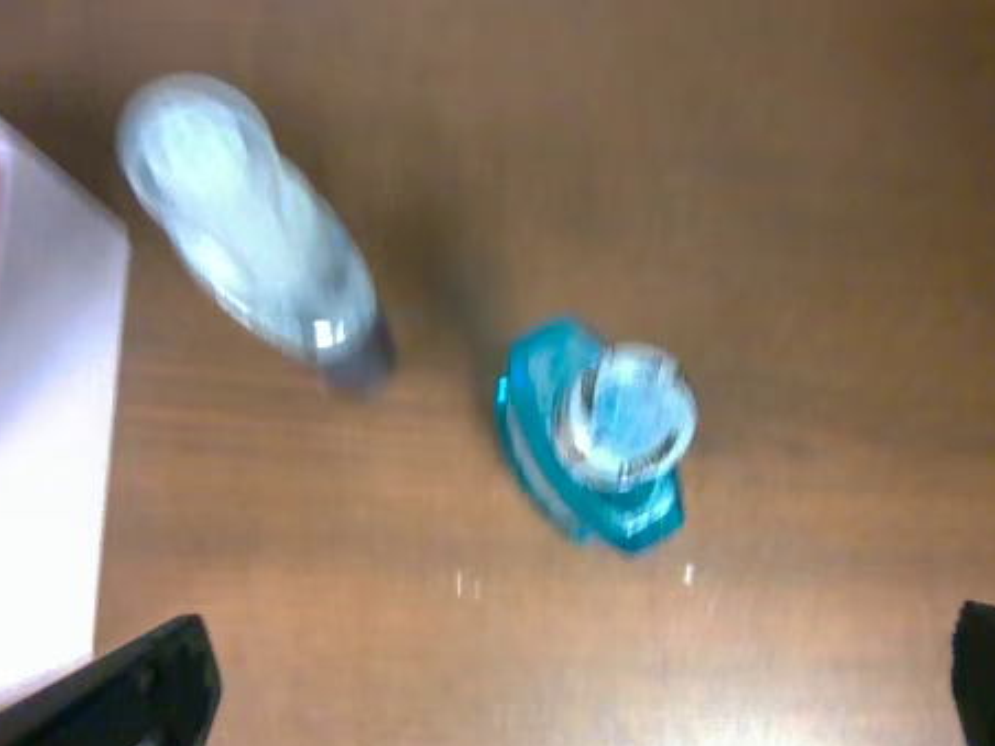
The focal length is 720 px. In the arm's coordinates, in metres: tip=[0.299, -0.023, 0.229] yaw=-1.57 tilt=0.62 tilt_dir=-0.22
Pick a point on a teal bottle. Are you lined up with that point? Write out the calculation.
Teal bottle: at (597, 432)
Where the gripper would land, going straight down: (479, 561)
Error right in the picture ≈ 0.020 m
Error up in the picture ≈ 0.038 m
Picture right, in the arm's axes = (cos(yaw), sin(yaw)) = (cos(-1.57), sin(-1.57)) = (0.001, -1.000)
Picture up, in the arm's axes = (-sin(yaw), cos(yaw)) = (1.000, 0.001)
Move = error right · picture right + error up · picture up = 0.020 · (0.001, -1.000) + 0.038 · (1.000, 0.001) = (0.038, -0.020) m
New position = tip + move = (0.299, -0.023) + (0.038, -0.020) = (0.337, -0.043) m
Length of the move = √(0.038² + (-0.020)²) = 0.043 m
Lined up (within 0.02 m)? 0.043 ≥ 0.02, so no
